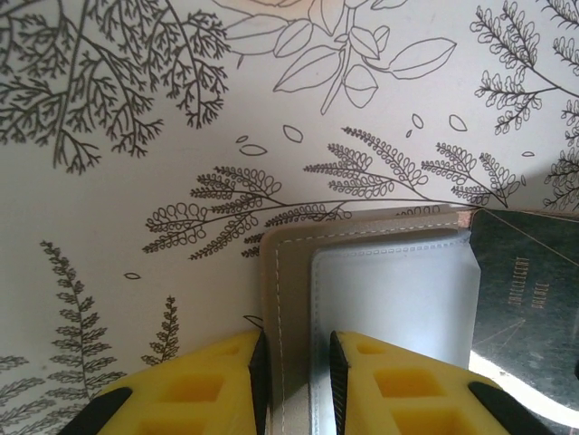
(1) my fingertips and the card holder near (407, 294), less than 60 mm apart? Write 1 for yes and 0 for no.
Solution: 1
